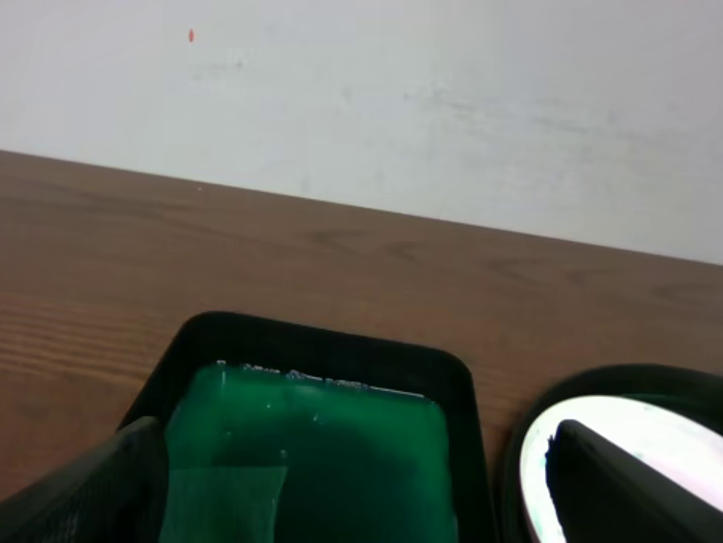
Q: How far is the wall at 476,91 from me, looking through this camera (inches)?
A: 22.1 inches or so.
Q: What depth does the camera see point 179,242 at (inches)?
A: Looks like 19.1 inches.
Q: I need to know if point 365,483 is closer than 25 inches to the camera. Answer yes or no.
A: Yes.
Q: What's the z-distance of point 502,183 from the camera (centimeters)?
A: Estimated at 61.1 centimeters.
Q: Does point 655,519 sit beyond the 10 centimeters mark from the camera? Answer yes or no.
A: No.
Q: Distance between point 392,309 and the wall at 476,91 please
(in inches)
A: The distance is about 11.4 inches.
